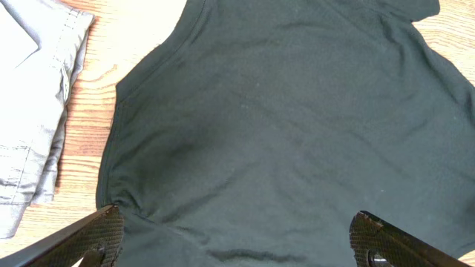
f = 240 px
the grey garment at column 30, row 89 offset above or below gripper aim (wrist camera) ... 0.7 cm up.
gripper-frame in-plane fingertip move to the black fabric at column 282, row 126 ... 6.3 cm to the right and 7.0 cm down.
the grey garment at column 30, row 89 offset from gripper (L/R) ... 21.0 cm to the left.
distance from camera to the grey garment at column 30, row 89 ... 24.1 cm.
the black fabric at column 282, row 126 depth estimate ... 34.7 cm.
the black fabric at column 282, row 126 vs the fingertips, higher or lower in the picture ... Higher.
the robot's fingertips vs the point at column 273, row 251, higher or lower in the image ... Higher.
